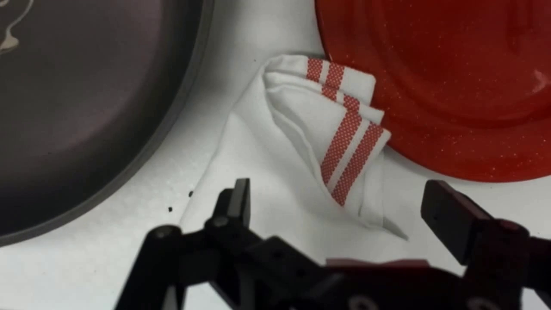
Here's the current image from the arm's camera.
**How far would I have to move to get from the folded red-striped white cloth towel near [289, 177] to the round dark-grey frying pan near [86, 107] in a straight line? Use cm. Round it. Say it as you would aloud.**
fifteen centimetres

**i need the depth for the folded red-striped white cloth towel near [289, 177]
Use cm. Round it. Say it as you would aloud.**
twenty-two centimetres

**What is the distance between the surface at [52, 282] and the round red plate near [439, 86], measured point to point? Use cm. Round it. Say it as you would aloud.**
thirty-two centimetres

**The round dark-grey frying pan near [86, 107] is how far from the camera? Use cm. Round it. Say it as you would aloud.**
twenty-two centimetres

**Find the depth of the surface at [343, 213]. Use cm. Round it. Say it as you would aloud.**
twenty-three centimetres

